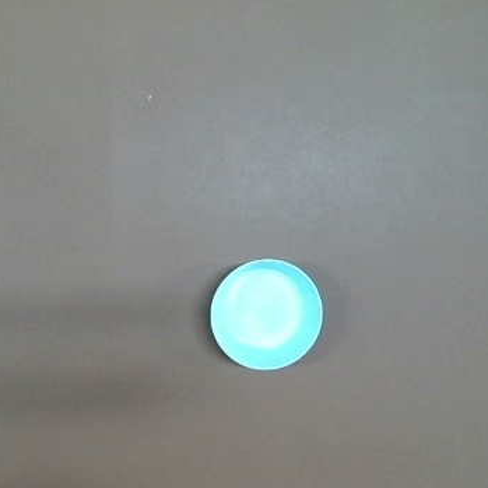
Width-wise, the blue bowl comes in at 12.0 cm.
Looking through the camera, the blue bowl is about 60.8 cm away.
